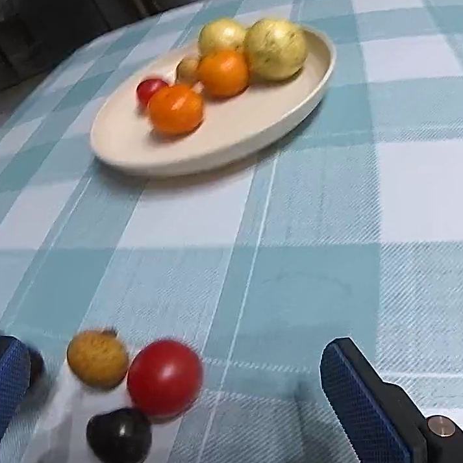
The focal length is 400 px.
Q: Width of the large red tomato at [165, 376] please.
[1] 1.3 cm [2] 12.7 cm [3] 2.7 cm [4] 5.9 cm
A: 3
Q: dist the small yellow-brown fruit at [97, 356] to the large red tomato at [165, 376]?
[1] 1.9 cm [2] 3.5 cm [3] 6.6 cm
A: 2
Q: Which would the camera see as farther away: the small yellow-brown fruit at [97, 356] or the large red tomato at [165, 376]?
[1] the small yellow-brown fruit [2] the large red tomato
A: 1
